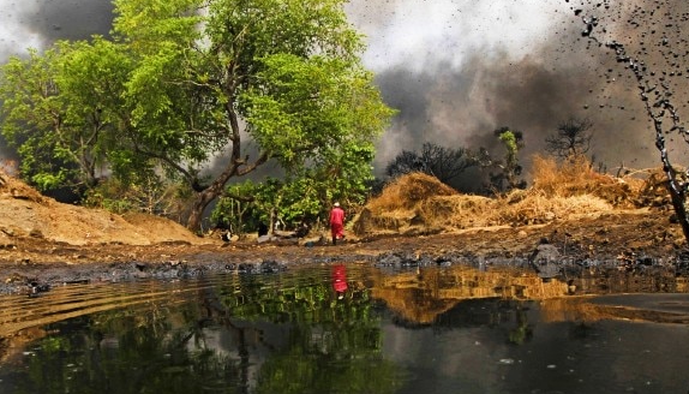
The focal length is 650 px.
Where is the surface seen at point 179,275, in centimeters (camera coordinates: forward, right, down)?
(1218, -310, 148)

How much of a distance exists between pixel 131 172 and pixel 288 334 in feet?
91.9

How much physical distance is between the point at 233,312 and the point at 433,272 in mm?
5053

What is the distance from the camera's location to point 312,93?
2838cm

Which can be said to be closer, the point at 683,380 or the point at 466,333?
the point at 683,380

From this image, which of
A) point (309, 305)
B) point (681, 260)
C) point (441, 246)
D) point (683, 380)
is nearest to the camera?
point (683, 380)

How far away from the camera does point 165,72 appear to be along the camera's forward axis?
91.4 feet

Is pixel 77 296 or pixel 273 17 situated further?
pixel 273 17

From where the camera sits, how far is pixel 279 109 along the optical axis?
27085 millimetres

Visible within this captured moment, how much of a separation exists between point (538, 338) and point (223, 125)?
1052 inches

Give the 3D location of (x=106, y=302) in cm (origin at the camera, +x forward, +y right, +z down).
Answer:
(813, -299, 132)

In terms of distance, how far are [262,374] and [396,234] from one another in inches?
737

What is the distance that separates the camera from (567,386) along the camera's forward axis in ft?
10.8

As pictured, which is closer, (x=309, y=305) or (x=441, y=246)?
(x=309, y=305)

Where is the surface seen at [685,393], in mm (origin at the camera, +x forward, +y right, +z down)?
(3082, 1641, 943)

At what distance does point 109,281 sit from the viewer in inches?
457

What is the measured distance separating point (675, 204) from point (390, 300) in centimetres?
302

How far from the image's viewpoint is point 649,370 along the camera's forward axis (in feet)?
11.5

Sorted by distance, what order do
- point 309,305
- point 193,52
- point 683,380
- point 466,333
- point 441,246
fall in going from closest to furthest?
point 683,380
point 466,333
point 309,305
point 441,246
point 193,52

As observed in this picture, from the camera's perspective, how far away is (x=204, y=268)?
44.3 feet

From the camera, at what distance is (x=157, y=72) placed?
27.3 meters

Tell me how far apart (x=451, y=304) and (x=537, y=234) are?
864 cm

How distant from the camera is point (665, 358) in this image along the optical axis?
3755 mm
